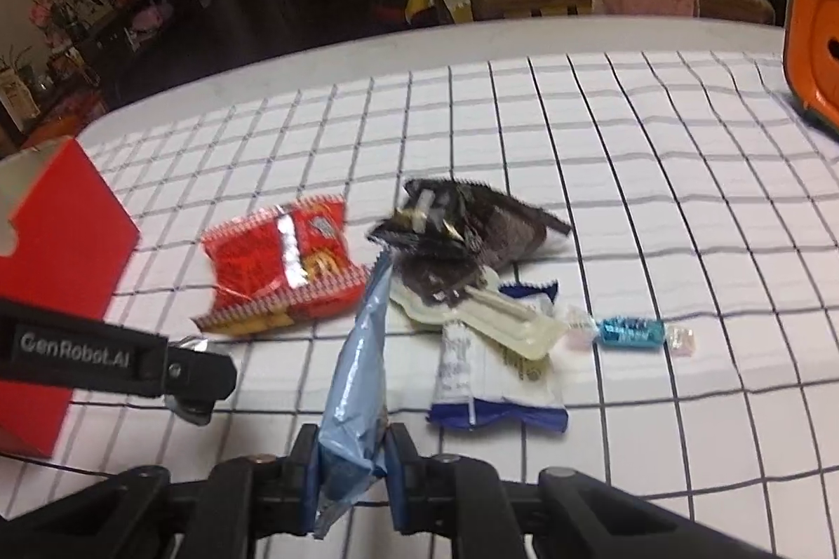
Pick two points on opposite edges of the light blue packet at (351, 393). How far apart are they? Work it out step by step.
Physical span: about 1.5 cm
Opposite edges: (328, 393), (385, 395)
Span in the image = sqrt((385 - 328)^2 + (395 - 393)^2) = 57 px
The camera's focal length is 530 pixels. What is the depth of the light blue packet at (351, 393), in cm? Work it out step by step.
Depth = focal length * physical span / span in the image = 530 * 1.5 / 57 = 13.9 cm
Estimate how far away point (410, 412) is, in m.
0.247
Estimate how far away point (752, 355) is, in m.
0.209
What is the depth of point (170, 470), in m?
0.260
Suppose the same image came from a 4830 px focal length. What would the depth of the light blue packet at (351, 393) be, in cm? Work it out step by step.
Depth = focal length * physical span / span in the image = 4830 * 1.5 / 57 = 127.1 cm
